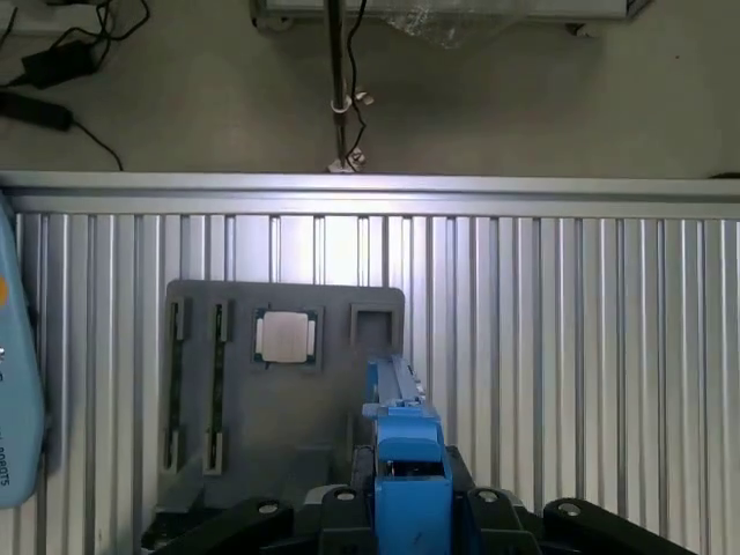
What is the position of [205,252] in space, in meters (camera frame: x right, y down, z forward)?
(-0.144, -0.027, 0.400)

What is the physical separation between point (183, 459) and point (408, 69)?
1.196 metres

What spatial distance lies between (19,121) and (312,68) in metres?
0.800

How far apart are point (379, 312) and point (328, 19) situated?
0.850 ft

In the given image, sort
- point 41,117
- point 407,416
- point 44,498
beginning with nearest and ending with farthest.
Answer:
point 407,416 → point 44,498 → point 41,117

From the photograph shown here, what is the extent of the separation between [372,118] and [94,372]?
1051mm

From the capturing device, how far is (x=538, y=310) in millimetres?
416

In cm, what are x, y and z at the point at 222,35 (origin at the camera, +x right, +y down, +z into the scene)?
(-40.7, -68.8, 125.2)

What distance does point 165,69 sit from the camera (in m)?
1.238

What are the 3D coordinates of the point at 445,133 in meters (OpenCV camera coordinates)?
(0.215, -0.419, 1.274)

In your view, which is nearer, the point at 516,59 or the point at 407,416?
the point at 407,416

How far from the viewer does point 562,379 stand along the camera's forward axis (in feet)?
1.363

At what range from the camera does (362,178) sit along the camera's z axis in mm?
409

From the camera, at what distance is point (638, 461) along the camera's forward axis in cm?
41.8

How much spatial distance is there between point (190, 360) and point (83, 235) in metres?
0.145

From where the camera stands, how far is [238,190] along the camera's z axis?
0.403 meters

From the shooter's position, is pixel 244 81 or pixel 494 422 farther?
pixel 244 81

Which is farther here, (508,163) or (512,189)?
(508,163)

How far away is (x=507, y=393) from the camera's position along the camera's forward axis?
16.22 inches

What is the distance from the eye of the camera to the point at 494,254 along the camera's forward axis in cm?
41.7

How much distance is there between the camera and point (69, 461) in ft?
1.273

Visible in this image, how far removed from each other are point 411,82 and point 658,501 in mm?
1158

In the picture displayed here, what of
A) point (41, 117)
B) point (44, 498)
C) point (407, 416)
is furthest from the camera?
point (41, 117)
